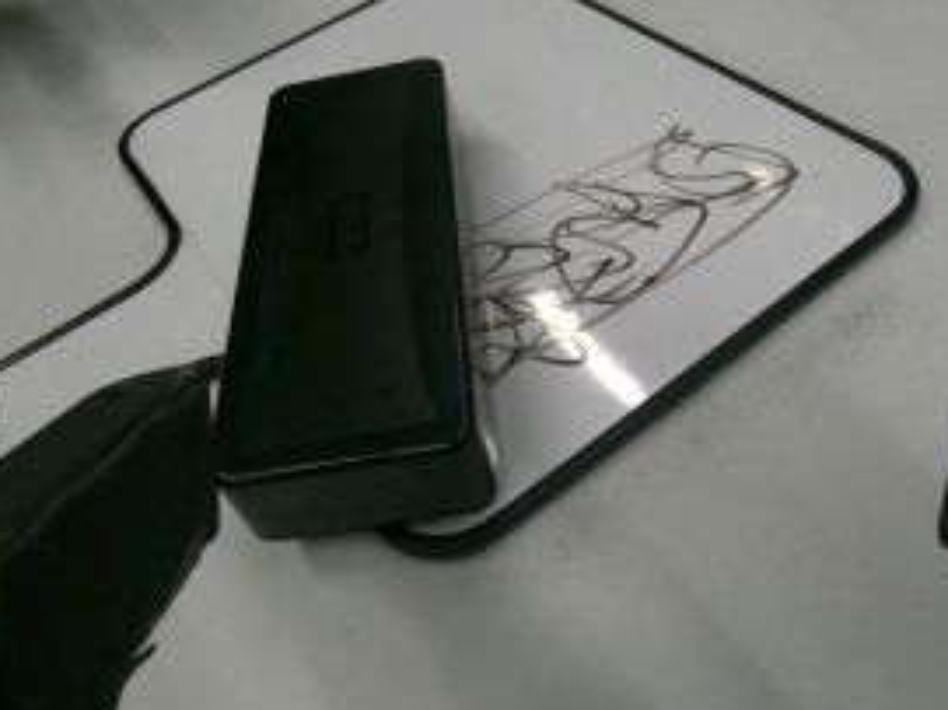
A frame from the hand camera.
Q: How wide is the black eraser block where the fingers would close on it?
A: 49 millimeters
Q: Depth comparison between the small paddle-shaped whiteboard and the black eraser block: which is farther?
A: the small paddle-shaped whiteboard
